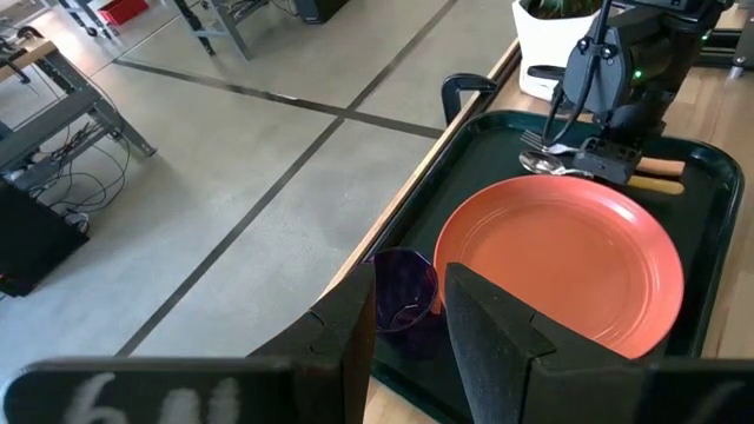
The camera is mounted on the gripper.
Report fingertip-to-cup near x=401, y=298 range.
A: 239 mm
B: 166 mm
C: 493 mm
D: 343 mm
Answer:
D: 343 mm
